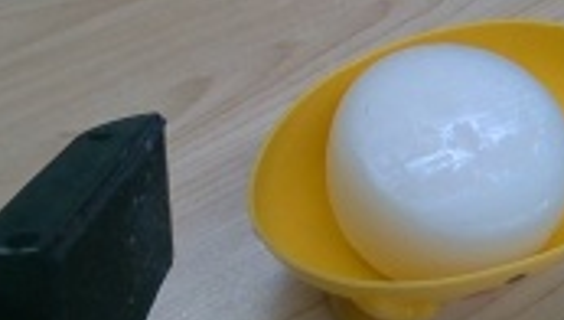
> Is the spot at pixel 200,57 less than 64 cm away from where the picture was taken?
Yep
